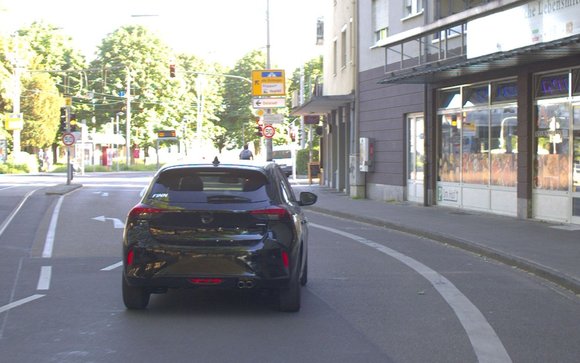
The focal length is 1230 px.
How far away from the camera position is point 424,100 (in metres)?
33.3

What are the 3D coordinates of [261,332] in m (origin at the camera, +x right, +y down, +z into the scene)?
(-0.24, 1.29, 10.66)

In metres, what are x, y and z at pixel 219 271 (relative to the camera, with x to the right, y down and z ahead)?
(-0.63, 0.79, 10.86)

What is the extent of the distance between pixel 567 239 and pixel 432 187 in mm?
12546

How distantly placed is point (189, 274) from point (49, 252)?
28.1 feet

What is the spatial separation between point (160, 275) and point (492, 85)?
19033 mm

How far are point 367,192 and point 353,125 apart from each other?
823cm

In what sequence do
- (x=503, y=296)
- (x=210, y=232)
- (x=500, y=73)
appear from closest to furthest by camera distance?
(x=210, y=232) → (x=503, y=296) → (x=500, y=73)

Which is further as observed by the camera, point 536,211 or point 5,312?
point 536,211

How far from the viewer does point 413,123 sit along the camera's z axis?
34.4 meters

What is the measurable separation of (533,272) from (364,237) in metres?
6.89

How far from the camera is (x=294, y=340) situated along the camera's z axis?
10450 millimetres

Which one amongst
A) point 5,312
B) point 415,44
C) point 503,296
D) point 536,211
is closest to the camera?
point 5,312

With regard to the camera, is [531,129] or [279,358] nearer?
[279,358]

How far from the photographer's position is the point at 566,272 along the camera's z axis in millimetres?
15632

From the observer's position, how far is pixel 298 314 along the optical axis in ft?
36.3

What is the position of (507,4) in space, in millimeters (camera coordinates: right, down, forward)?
(4784, -3863, 27092)

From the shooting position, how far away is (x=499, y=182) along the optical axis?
2786 cm

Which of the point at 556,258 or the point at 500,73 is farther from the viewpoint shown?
the point at 500,73

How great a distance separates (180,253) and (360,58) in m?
32.0

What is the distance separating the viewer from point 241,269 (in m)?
10.7

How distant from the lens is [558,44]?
2086 centimetres

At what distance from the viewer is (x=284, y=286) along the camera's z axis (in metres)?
10.7
